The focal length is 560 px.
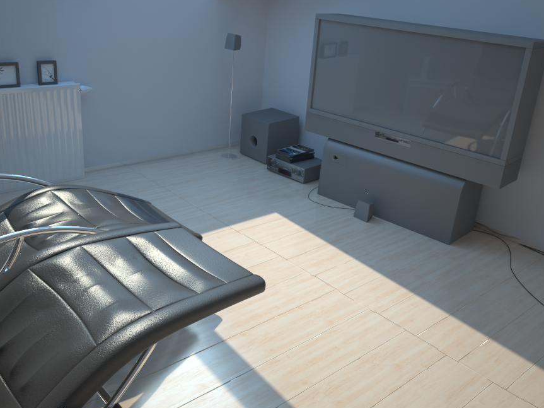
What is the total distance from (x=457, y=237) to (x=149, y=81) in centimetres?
290

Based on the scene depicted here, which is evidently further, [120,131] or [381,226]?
[120,131]

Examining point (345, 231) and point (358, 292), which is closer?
point (358, 292)

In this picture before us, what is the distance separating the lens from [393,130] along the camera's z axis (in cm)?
415

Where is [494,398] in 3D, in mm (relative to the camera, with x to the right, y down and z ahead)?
(1009, 883, 2566)

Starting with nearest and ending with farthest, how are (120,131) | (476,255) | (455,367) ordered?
(455,367), (476,255), (120,131)

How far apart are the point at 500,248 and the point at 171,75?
10.3ft

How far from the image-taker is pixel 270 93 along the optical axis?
19.0 ft

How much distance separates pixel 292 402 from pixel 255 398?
159 mm

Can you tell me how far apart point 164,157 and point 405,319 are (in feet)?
9.92

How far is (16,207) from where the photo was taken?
9.48ft

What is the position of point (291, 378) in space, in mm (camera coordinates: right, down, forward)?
(90, 799, 2591)

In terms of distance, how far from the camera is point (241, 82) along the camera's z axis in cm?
563

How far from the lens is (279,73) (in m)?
5.62

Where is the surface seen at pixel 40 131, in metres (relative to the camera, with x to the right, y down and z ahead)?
(-1.79, -0.56, 4.30)

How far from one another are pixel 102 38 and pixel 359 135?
87.5 inches

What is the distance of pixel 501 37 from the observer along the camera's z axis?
3493 millimetres

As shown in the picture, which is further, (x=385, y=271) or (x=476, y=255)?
(x=476, y=255)

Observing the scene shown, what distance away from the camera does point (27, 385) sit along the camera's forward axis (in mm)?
1643

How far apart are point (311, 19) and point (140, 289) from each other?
12.8 feet

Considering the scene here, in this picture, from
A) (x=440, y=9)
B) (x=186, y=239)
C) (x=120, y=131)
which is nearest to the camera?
(x=186, y=239)

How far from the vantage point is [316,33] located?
4.41 m

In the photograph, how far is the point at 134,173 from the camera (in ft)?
16.0
